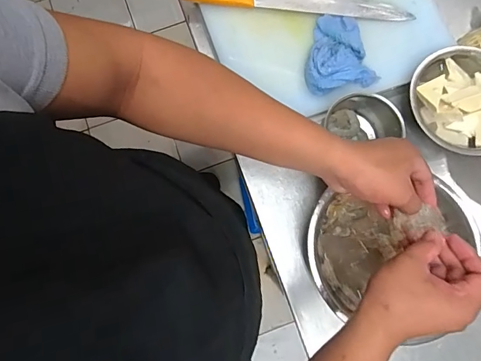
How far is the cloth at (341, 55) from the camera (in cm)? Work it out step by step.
Opposite edges: (325, 14), (325, 94)
Real size ≈ 13.4 cm
Apparent size = 94 - 14 = 80 px
Focal length ≈ 400 px
Distance = focal length * real size / apparent size = 400 * 13.4 / 80 = 67.0 cm
